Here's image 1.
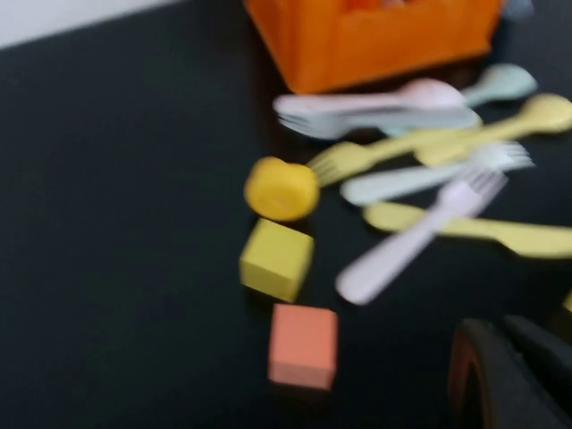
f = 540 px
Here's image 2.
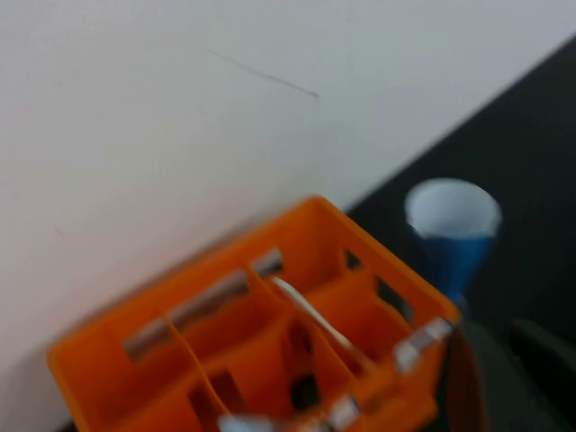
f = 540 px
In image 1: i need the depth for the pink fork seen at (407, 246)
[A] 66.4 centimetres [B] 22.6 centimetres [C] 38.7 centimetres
[C] 38.7 centimetres

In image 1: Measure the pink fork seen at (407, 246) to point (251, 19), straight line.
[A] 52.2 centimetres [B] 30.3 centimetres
[B] 30.3 centimetres

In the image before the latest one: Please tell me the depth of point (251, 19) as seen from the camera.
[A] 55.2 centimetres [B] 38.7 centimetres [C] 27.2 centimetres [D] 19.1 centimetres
[A] 55.2 centimetres

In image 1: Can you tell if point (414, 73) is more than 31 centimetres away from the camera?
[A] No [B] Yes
[B] Yes

